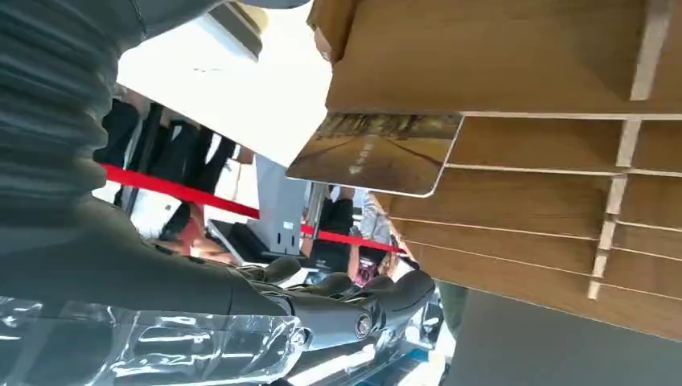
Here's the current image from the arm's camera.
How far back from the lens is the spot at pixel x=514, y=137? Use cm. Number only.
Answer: 13.3
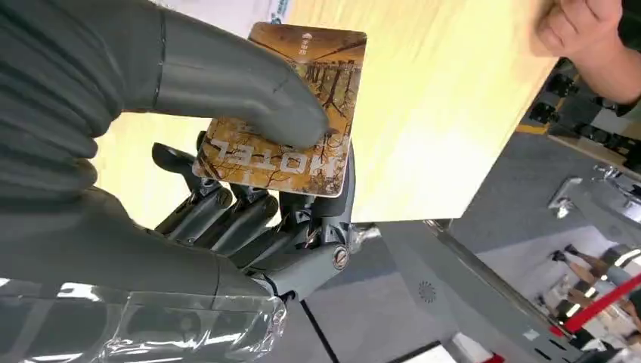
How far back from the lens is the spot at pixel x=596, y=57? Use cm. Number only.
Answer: 45.4
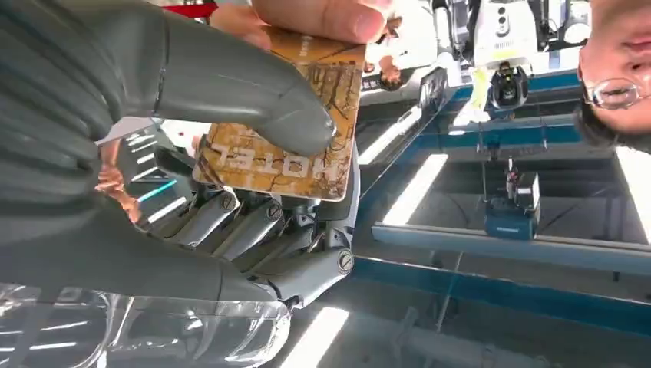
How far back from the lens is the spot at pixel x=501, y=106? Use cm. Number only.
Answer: 209.9
